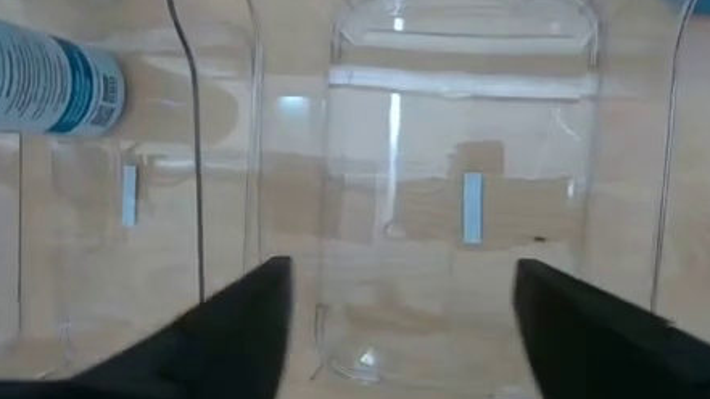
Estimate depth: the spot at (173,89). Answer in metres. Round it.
approximately 0.33 m
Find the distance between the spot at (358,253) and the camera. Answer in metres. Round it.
approximately 0.31 m
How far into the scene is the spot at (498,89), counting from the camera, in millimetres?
approximately 285 mm
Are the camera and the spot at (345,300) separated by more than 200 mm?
yes
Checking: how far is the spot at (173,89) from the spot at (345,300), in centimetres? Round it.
approximately 17 cm
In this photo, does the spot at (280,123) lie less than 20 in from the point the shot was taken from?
yes
